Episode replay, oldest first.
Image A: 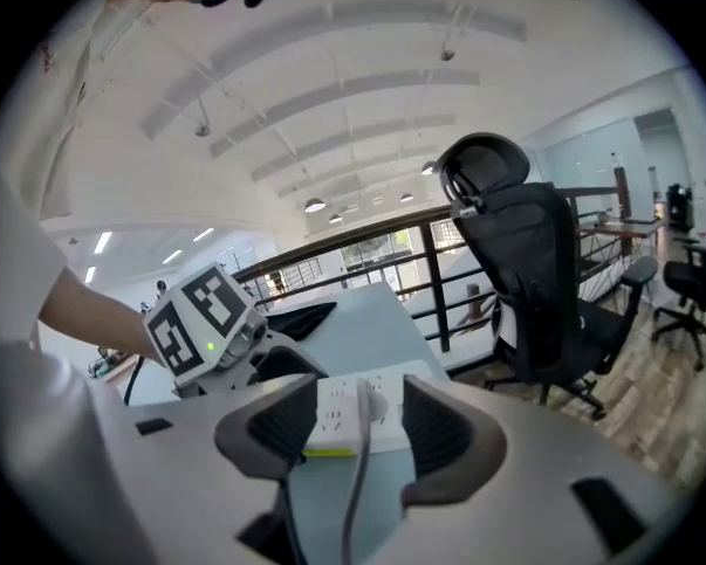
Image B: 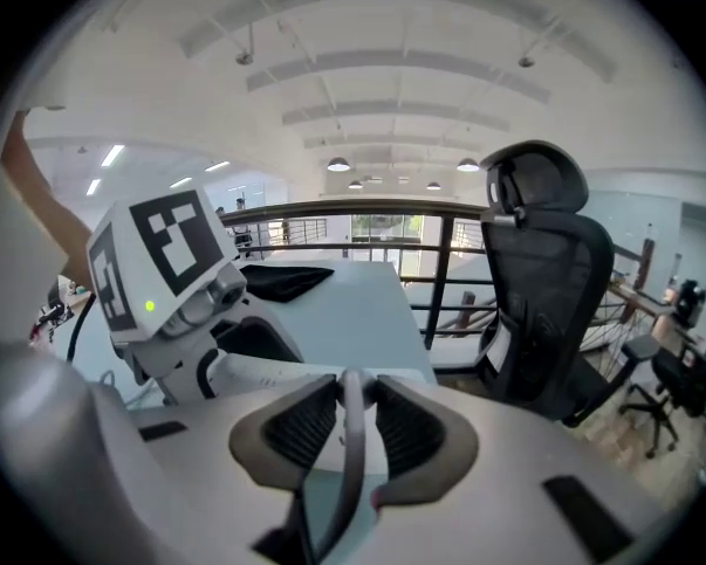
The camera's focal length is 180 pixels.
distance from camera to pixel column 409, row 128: 3.585 meters
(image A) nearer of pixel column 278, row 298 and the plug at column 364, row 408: the plug at column 364, row 408
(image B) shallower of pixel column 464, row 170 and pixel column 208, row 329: pixel column 208, row 329
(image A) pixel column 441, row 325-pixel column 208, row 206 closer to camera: pixel column 441, row 325
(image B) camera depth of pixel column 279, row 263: 0.679 meters
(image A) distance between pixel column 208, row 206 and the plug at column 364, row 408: 4.317 meters
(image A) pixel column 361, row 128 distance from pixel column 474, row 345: 4.862 meters
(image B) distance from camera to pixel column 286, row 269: 0.563 meters
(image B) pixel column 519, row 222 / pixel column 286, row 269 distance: 0.672 meters
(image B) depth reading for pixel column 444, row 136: 3.628 meters
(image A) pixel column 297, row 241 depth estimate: 6.574 meters
